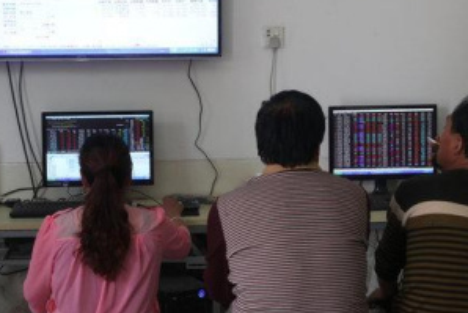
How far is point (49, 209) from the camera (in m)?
2.889
